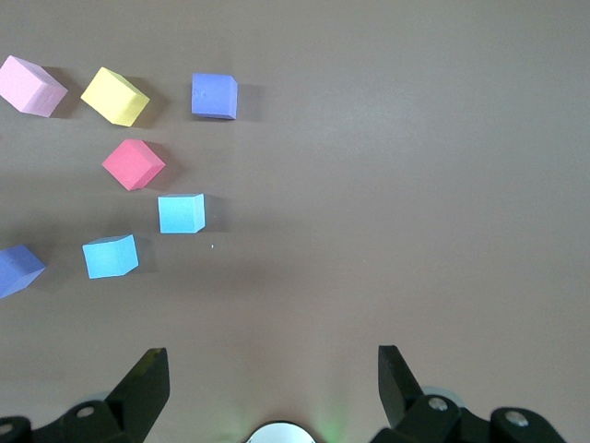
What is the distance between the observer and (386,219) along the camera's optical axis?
640 mm

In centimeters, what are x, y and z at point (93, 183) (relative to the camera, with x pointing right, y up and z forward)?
(-36.5, 7.1, 63.4)

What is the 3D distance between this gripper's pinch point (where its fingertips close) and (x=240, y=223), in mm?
493

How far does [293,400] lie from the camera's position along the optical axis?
70.7cm

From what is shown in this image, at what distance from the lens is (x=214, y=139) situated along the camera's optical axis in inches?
24.40

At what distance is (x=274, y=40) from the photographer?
58.9cm

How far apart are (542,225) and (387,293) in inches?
11.89

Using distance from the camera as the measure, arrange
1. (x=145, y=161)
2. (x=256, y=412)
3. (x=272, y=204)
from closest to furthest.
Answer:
1. (x=145, y=161)
2. (x=272, y=204)
3. (x=256, y=412)

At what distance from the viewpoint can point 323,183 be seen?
630mm

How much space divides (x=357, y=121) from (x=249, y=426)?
630 millimetres

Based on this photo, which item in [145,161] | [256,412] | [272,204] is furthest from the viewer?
[256,412]

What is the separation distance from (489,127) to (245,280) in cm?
50.8

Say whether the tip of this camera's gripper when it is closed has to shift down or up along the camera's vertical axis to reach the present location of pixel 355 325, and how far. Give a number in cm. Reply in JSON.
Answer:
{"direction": "down", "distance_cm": 13.4}

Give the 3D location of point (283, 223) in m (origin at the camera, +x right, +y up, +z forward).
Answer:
(-0.025, -0.002, 0.643)

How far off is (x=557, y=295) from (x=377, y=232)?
0.361 meters

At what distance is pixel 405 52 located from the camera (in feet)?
1.933

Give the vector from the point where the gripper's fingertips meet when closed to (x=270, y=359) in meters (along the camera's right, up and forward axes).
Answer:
(-0.041, -0.205, 0.527)

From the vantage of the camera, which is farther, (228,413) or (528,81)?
(228,413)

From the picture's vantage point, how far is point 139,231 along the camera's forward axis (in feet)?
2.128

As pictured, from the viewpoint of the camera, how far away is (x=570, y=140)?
0.609 meters

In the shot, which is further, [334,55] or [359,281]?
[359,281]

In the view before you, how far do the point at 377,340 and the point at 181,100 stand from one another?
0.564 metres

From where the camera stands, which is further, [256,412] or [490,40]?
[256,412]

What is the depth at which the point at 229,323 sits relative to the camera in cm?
67.8

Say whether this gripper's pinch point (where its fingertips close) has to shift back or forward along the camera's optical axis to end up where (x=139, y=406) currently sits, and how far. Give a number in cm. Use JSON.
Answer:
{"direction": "back", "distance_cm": 4.2}

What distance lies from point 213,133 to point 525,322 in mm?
675

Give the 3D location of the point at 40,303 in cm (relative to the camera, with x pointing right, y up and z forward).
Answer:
(-49.2, -15.3, 67.6)
